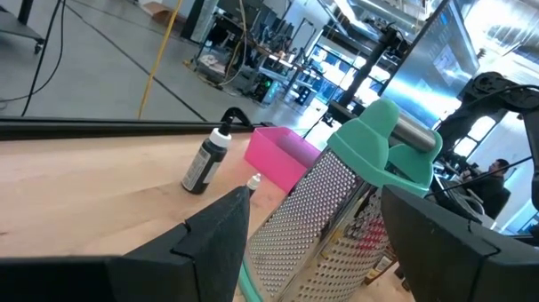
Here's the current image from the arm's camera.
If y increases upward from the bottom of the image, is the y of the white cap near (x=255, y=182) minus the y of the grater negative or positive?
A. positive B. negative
A.
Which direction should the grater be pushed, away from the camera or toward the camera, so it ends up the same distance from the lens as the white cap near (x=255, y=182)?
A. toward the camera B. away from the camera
B.
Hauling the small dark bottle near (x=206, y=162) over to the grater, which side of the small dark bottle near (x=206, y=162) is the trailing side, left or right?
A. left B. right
A.
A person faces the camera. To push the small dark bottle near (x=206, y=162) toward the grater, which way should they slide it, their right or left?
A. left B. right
A.
